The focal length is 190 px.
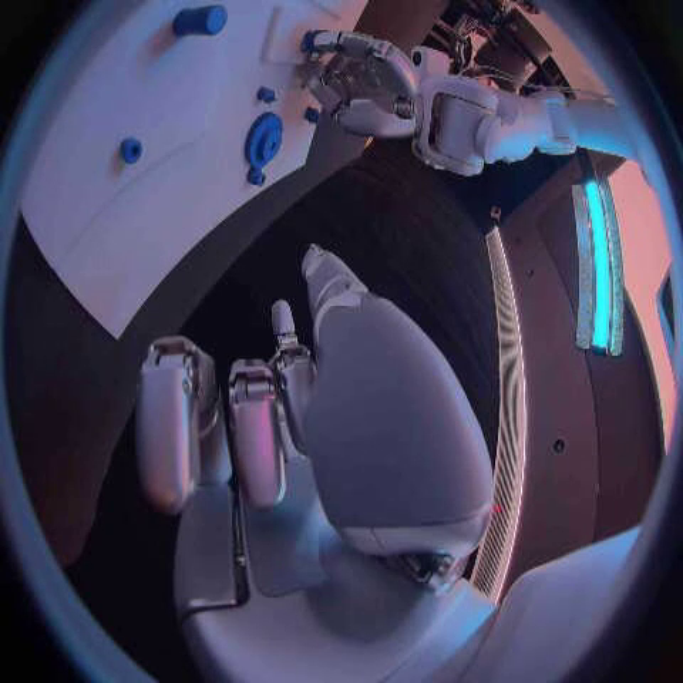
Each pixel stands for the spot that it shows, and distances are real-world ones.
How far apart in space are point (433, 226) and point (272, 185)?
156.8 cm

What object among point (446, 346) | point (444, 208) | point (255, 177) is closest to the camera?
point (255, 177)

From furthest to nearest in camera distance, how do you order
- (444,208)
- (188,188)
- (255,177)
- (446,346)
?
1. (444,208)
2. (446,346)
3. (255,177)
4. (188,188)

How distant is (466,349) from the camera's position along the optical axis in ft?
3.634

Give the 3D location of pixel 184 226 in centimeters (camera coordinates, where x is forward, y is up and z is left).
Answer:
(16.0, 10.3, 17.3)

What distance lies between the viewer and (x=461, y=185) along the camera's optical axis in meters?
2.176

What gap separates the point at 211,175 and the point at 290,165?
0.186 meters

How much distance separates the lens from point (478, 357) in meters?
1.142

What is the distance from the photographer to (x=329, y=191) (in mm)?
1098

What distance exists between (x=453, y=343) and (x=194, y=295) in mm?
1262

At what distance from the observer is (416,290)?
42.59 inches

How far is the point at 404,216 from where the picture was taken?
1293mm

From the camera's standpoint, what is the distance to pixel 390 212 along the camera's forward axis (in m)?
1.246

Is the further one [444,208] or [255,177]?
[444,208]

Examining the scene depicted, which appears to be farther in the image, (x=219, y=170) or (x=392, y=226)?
(x=392, y=226)

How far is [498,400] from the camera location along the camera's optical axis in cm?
112.1

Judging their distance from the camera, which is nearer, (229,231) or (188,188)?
(188,188)

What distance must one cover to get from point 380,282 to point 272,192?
30.79 inches

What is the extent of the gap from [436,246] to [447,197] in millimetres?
1072

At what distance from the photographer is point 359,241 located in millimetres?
1043

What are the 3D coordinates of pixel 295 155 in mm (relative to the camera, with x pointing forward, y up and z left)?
(280, 269, 77)

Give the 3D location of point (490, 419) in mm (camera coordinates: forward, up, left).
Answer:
(1038, -434, -1056)

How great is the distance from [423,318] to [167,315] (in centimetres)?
111.3
